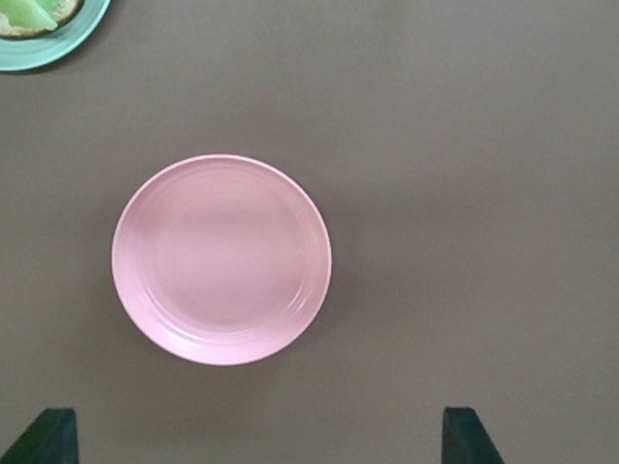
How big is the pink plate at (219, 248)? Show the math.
Actual size ≈ 19.7 cm
Edge pixels: (112, 260), (330, 260)
Size in pixels = 330 - 112 = 218 px
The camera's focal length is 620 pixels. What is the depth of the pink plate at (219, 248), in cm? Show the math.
Distance from the camera = focal length × actual size / size in pixels = 620 × 19.7 / 218 = 56.0 cm
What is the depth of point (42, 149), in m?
0.564
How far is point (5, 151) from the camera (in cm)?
56.3
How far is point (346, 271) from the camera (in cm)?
59.4
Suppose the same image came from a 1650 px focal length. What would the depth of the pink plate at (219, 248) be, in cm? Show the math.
Distance from the camera = focal length × actual size / size in pixels = 1650 × 19.7 / 218 = 149.1 cm
